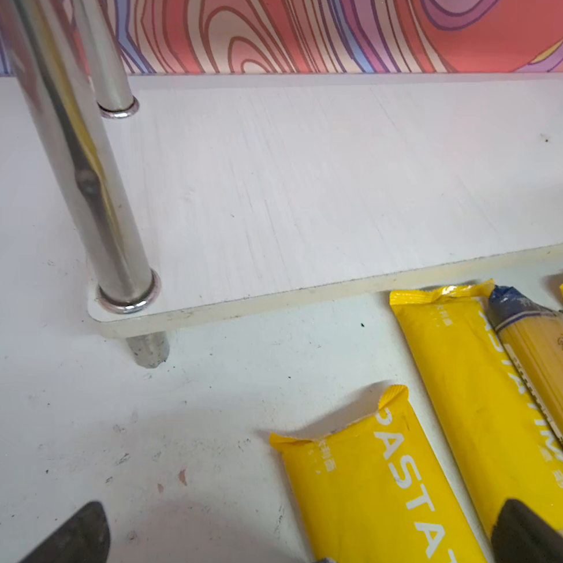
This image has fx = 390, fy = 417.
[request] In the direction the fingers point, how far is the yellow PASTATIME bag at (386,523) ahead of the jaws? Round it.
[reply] 0.07 m
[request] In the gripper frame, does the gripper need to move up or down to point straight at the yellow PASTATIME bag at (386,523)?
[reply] down
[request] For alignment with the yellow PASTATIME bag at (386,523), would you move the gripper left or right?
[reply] right
